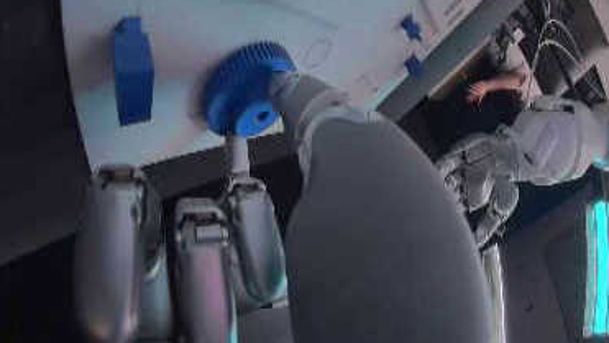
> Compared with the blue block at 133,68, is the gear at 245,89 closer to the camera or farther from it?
Farther
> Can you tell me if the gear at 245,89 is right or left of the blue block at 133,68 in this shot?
Right
